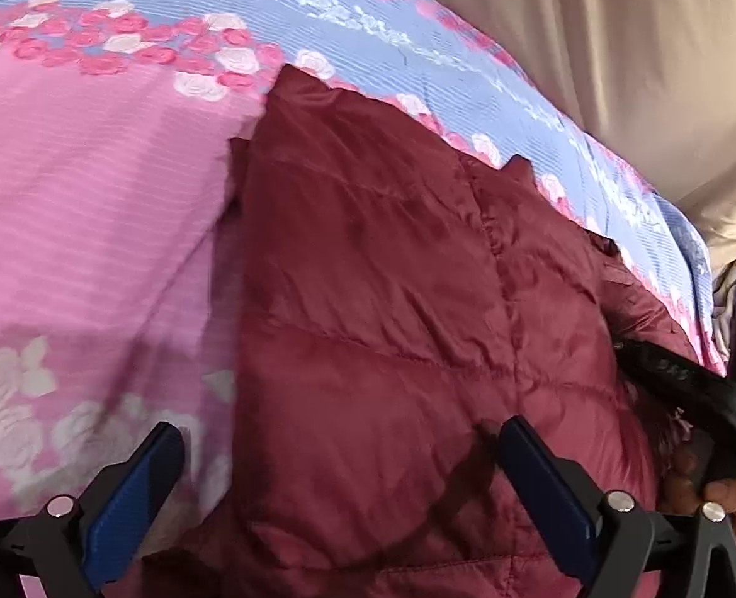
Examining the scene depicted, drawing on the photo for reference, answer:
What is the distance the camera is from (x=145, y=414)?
0.10 meters

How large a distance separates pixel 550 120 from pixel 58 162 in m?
0.57

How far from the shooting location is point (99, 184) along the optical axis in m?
0.13

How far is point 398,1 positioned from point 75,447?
1.884 feet

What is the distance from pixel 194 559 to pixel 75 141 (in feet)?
0.61

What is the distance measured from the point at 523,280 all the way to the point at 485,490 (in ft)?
0.31

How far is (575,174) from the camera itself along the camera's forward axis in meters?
0.45

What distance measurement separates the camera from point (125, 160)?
0.15 meters

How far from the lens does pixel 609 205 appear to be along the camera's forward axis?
1.651 ft

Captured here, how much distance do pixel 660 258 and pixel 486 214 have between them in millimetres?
612

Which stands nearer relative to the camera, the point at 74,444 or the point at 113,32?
the point at 74,444

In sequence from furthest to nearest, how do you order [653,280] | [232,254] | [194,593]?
[653,280] → [232,254] → [194,593]

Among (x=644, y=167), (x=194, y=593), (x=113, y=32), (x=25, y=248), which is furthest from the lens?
(x=644, y=167)

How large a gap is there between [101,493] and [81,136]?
16.8cm

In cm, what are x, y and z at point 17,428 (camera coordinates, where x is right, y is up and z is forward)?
(-10.5, -3.9, 7.5)

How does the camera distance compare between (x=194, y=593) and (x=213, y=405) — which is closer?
(x=194, y=593)

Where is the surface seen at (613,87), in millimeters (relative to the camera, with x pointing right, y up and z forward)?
(420, 355, 483)

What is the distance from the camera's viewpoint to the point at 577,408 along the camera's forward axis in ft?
0.51

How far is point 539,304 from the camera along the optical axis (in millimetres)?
165

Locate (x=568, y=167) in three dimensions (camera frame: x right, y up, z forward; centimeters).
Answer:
(26.7, 17.4, 44.1)

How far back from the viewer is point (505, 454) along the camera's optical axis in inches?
4.61

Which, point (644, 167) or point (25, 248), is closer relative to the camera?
point (25, 248)

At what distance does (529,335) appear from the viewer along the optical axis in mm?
154
